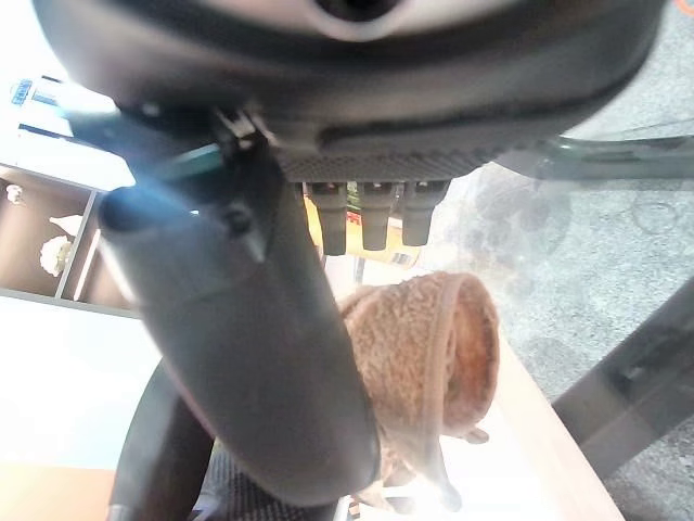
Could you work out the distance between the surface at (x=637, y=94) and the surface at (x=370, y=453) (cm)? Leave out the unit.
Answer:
83.4
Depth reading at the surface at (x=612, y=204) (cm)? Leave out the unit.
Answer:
57.4
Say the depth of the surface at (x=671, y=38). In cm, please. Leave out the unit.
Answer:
57.4
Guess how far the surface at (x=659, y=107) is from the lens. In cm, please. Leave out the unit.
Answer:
55.9
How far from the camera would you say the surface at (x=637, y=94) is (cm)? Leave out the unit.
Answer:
60.2
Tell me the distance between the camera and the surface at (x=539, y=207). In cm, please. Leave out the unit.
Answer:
71.4
